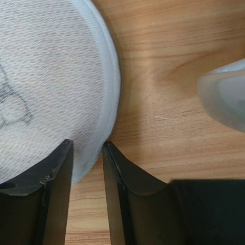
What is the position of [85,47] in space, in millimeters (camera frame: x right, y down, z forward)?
(-24, -48, 138)

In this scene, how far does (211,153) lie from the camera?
0.503 feet

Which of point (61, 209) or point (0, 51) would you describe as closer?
point (61, 209)

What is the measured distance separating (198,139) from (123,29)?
0.280 ft

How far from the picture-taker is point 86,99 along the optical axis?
0.473 ft

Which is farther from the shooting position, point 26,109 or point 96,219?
point 96,219

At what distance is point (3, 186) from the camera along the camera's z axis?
0.230 feet

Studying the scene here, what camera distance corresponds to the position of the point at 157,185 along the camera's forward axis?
0.08m

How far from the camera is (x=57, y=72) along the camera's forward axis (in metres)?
0.14

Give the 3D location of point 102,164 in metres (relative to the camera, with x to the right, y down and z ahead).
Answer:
(-0.015, 0.030, 0.156)

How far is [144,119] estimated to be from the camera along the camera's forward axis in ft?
0.49

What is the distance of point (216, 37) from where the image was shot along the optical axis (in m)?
0.14

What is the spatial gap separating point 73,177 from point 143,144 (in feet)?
0.18

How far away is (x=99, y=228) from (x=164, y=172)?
6.6 cm

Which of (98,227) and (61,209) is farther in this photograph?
(98,227)

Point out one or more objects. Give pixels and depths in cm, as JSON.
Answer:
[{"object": "bra pictogram", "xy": [6, 87], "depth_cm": 14.2}]

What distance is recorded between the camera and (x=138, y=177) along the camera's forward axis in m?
0.09

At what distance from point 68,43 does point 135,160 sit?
9.0 centimetres
